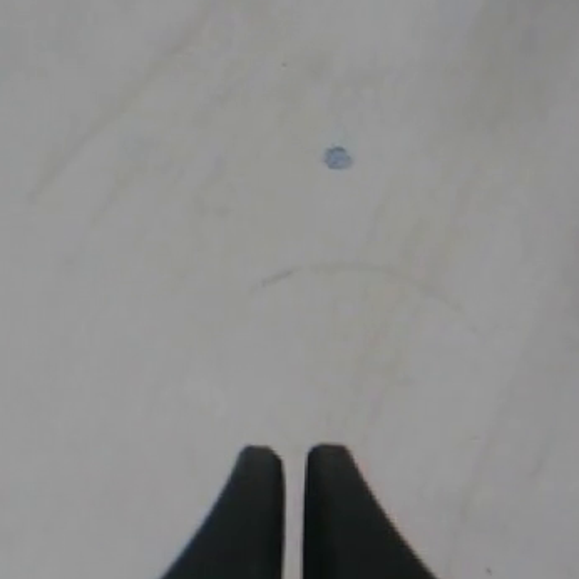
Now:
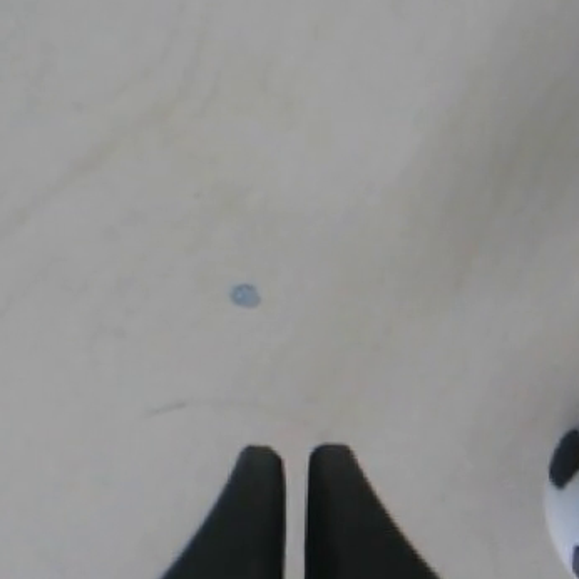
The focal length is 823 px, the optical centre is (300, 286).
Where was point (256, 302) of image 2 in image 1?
[349, 163]
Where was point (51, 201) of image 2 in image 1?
[143, 92]
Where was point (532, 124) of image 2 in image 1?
out of view
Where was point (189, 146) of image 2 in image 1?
[269, 17]
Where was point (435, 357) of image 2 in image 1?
[525, 190]
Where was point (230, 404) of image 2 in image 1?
[335, 266]
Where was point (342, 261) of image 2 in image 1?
[426, 110]
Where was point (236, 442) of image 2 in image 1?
[346, 302]
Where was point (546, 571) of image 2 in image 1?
out of view
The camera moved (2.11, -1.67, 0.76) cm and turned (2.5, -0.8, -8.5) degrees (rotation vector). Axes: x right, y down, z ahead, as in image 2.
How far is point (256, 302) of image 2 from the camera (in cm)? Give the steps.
Same point in image 1: (349, 163)
Lens distortion: small
Corrected for the turn = (349, 163) rotated by (-2.5, 0.8, 8.5) degrees = (375, 209)
Disparity in x = 375 - 256 = 119 px
Pixels from centre = 375 - 300 = 75 px
Depth = (focal length * move right - pixels from centre * move ahead) / disparity = (823 * 2.11 - 75 * 0.76) / 119 = (1736.53 - 57) / 119 = 1679.53 / 119 = 14.1 cm
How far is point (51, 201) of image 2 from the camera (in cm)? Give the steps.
Same point in image 1: (143, 92)
Lens distortion: small
Corrected for the turn = (143, 92) rotated by (-2.5, 0.8, 8.5) degrees = (184, 110)
Disparity in x = 184 - 51 = 133 px
Pixels from centre = 184 - 300 = -116 px
Depth = (focal length * move right - pixels from centre * move ahead) / disparity = (823 * 2.11 - (-116) * 0.76) / 133 = (1736.53 - (-88.16)) / 133 = 1824.69 / 133 = 13.7 cm
